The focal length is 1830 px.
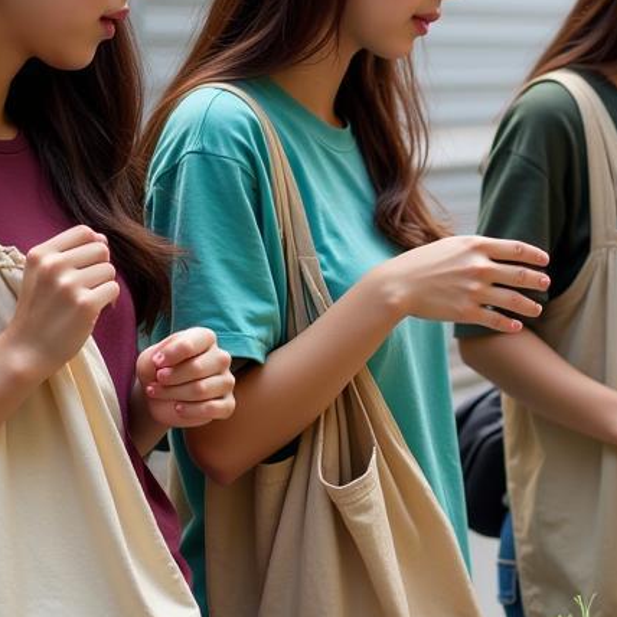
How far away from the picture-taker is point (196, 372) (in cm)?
212

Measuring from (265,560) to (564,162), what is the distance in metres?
0.90

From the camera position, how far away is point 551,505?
118 inches

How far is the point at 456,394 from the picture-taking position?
351 inches

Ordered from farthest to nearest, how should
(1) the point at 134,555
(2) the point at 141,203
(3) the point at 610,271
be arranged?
1. (3) the point at 610,271
2. (2) the point at 141,203
3. (1) the point at 134,555

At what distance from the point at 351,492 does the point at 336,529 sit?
0.20 feet

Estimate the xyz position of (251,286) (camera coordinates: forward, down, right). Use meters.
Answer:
(2.34, -0.03, -0.07)

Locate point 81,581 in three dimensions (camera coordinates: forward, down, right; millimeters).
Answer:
(1937, 285, -236)

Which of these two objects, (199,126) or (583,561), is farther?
(583,561)

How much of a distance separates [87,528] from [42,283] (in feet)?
0.87

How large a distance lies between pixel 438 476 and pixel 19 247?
748mm

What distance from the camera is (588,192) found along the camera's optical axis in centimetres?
293

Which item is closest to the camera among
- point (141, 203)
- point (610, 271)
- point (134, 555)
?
point (134, 555)

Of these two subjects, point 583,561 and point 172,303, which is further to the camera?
point 583,561

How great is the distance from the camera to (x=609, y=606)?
2.92 meters

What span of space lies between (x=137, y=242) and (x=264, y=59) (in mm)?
388

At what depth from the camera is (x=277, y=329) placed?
237 cm

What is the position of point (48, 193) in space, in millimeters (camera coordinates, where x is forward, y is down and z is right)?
(2221, -136, -309)

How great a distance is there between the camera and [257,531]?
2416mm

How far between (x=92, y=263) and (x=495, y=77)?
24.5ft

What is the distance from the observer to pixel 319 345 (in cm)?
229

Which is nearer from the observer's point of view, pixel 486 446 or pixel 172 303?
pixel 172 303

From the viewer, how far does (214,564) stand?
2.41 m
